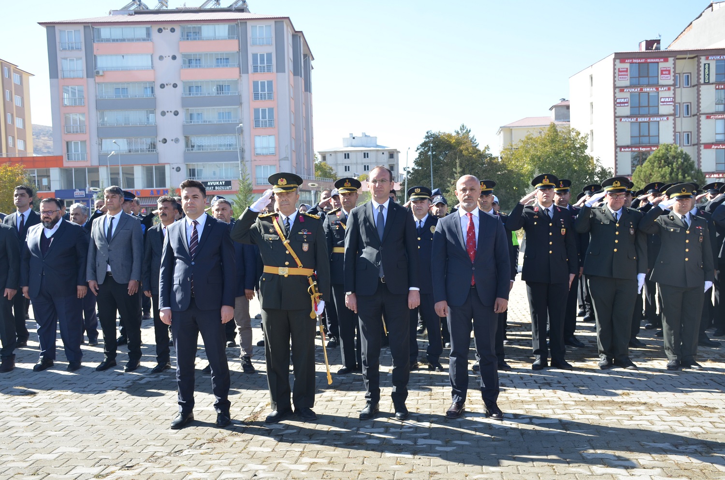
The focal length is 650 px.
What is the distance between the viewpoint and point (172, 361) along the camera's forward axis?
9430 millimetres

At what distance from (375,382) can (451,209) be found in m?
3.19

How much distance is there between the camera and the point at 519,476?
15.5ft

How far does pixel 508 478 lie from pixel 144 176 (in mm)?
64536

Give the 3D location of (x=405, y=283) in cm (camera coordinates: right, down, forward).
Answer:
(43, 44, 648)

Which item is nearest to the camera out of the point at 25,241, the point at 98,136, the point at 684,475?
the point at 684,475

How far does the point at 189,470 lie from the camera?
5008mm

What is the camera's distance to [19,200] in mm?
10062

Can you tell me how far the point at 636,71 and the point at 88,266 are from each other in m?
68.1

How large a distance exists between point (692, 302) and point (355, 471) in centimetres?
566

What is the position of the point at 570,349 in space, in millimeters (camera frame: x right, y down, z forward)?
(3119, 1641, 9711)

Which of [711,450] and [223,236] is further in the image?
[223,236]

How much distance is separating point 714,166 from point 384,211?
70.3 metres

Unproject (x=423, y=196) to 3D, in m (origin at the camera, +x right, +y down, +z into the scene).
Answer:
(0.86, -0.62, 9.09)

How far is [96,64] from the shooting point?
62.9 metres

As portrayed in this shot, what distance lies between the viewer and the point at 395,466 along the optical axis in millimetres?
4996

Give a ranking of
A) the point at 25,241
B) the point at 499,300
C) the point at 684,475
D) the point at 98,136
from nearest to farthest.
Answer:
1. the point at 684,475
2. the point at 499,300
3. the point at 25,241
4. the point at 98,136

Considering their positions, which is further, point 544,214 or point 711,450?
point 544,214

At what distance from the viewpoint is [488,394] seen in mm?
6254

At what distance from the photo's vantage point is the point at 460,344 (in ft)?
21.0

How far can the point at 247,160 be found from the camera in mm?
63312

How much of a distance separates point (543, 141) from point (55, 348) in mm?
59017

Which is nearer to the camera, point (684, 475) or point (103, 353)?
point (684, 475)
